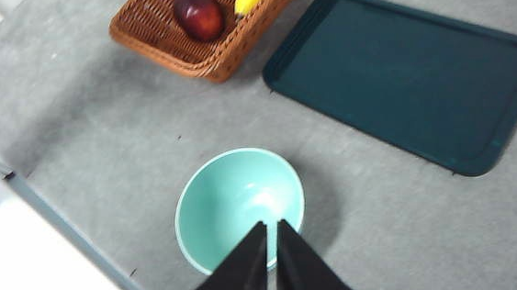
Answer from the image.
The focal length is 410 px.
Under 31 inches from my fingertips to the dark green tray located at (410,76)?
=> yes
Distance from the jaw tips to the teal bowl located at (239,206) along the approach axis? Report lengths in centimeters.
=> 26 centimeters
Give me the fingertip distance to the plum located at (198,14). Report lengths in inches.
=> 17 inches
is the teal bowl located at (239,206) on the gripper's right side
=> no
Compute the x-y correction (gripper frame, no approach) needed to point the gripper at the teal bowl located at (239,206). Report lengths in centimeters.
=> left: 3 centimeters, down: 15 centimeters
